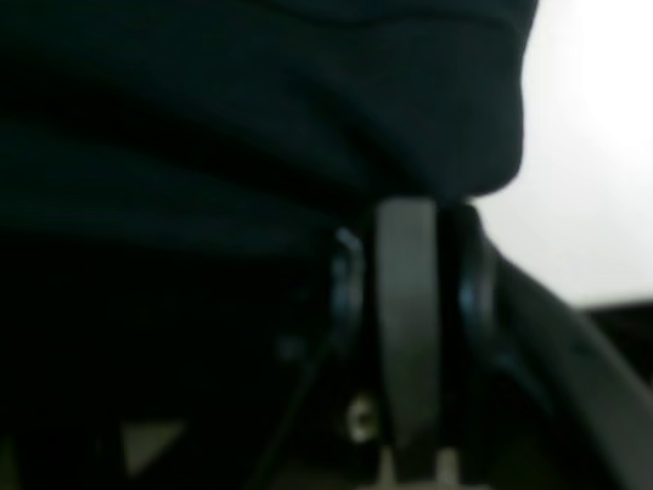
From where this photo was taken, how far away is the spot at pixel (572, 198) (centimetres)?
approximately 17.6 centimetres
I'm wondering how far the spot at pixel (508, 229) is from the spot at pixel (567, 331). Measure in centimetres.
approximately 10.1 centimetres
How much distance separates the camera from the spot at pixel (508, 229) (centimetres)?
approximately 17.5 centimetres
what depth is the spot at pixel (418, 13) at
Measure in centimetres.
approximately 14.9 centimetres
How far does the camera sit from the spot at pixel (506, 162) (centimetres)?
approximately 16.2 centimetres
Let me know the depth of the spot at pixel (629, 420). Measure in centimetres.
approximately 6.2 centimetres
